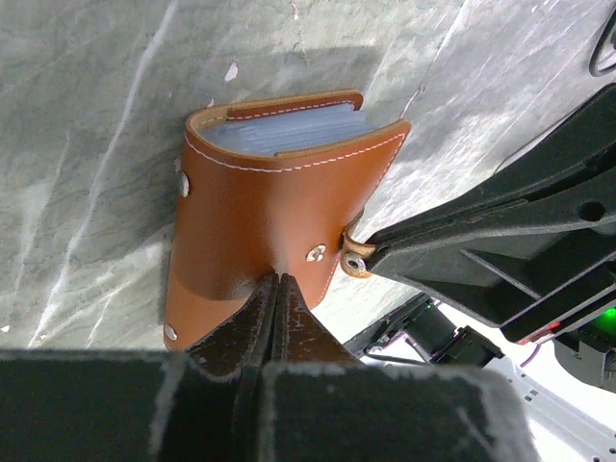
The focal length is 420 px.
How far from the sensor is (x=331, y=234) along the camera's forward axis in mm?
147

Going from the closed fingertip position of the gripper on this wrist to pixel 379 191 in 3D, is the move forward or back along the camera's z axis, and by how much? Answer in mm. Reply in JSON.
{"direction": "forward", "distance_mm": 82}

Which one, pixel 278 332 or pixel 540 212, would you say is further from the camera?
pixel 540 212

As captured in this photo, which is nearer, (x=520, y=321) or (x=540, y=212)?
(x=540, y=212)

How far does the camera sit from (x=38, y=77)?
0.077 meters

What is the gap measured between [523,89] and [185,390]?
1.001ft

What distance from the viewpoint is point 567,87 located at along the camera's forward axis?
351 mm

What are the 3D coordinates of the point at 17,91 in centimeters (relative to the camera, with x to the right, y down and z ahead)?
(-5.4, -2.6, 7.6)

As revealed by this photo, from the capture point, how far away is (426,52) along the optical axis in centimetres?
16.4

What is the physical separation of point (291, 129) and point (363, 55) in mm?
41

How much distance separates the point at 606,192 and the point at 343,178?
101 millimetres

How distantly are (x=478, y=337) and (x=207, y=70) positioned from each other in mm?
571

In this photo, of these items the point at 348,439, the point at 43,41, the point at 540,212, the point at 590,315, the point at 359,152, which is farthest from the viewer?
the point at 590,315

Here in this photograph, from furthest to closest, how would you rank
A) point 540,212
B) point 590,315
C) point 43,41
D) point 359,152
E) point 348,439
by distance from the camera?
point 590,315, point 540,212, point 359,152, point 43,41, point 348,439

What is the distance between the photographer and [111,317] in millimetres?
144

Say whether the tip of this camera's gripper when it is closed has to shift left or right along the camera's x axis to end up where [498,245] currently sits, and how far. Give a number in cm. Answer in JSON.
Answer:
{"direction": "right", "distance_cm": 8.6}

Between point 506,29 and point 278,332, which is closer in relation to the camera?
point 278,332

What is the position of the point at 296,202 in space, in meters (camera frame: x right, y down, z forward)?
(-0.003, -0.008, 0.118)

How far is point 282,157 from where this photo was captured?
0.338 feet

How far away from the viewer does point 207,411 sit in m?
0.043

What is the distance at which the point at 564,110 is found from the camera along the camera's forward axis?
15.81 inches

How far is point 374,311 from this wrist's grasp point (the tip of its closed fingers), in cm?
34.7

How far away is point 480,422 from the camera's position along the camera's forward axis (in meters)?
0.031

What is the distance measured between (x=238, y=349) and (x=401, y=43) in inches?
4.81

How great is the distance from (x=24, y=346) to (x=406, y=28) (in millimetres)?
162

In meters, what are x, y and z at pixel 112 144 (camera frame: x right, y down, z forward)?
(-0.047, -0.021, 0.098)

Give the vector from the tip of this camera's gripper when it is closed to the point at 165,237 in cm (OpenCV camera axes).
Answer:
(-3.7, -1.6, -1.4)
